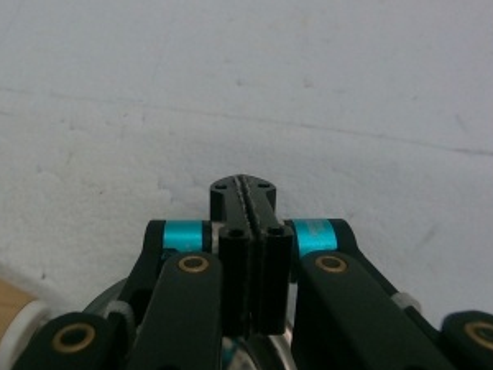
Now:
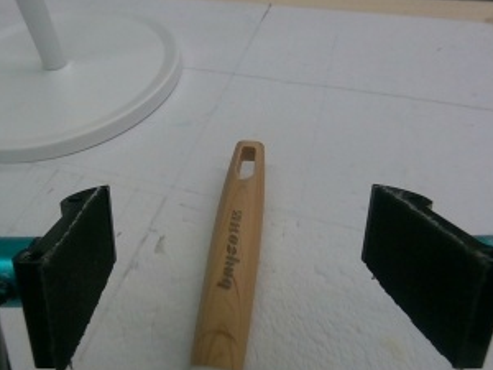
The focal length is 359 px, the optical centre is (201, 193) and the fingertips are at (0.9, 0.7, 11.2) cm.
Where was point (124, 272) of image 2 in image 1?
out of view
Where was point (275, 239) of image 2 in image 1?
[109, 144]
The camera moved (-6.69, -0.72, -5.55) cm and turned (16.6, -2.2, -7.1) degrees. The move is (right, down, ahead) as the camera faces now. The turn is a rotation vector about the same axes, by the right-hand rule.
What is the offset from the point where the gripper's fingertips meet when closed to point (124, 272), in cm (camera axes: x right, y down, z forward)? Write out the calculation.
Same point in image 1: out of view, so can't triangulate
Depth ≈ 18.1 cm
Right of the camera = (x − centre x) × depth ÷ focal length = (124 − 201) × 18.1 ÷ 359 = -3.9 cm
Down from the camera = (y − centre y) × depth ÷ focal length = (272 − 193) × 18.1 ÷ 359 = 4.0 cm
From the fingertips = (right, down, depth) − fingertips = (-3.9, 4.0, 18.1) − (0.9, 0.7, 11.2) = (-4.8, 3.3, 6.9) cm
Between the fingers? no
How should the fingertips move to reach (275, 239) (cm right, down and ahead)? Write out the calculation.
Same point in image 1: (109, 144)
Lens distortion: small
Without the rotation = (109, 144) rotated by (-16.6, 2.2, 7.1) degrees = (124, 238)
Shift in x = 124 − 275 = -151 px
Pixels from centre = 124 − 201 = -77 px
Depth = (focal length × move right − pixels from centre × move ahead) ÷ shift = (359 × (-6.69) − (-77) × (-5.55)) ÷ (-151) = (-2401.71 − 427.35) ÷ (-151) = -2829.06 ÷ (-151) = 18.7 cm
Right of the camera = (x − centre x) × depth ÷ focal length = (275 − 201) × 18.7 ÷ 359 = 3.9 cm
Down from the camera = (y − centre y) × depth ÷ focal length = (239 − 193) × 18.7 ÷ 359 = 2.4 cm
From the fingertips = (right, down, depth) − fingertips = (3.9, 2.4, 18.7) − (0.9, 0.7, 11.2) = (3.0, 1.7, 7.5) cm
Between the fingers? no
